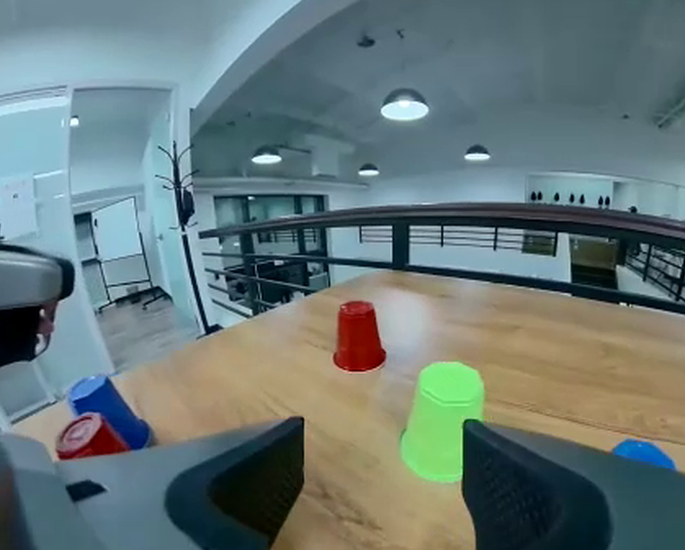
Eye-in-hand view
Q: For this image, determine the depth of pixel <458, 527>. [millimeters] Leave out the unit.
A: 103
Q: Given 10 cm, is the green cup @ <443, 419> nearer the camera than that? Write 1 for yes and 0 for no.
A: 0
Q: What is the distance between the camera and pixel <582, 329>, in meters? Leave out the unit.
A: 0.311
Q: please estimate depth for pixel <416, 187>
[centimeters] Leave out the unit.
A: 632.1
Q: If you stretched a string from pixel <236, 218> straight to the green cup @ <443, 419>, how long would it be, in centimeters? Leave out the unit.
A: 638.8
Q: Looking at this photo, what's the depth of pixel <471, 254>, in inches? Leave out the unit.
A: 225.8
